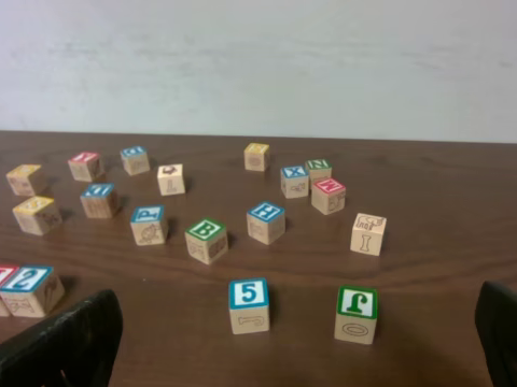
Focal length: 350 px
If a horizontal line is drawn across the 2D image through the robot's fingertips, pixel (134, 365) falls below it.
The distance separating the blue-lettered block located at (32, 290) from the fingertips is 0.278 m.
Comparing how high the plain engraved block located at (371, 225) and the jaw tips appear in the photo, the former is higher.
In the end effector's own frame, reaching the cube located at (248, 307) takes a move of 0.034 m to the left, 0.118 m down and 0.131 m forward.
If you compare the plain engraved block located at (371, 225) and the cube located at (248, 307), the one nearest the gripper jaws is the cube.
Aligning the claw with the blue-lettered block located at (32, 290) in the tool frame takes 0.207 m to the left and 0.115 m down.
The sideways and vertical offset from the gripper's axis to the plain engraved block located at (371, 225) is 0.078 m to the right and 0.105 m down.
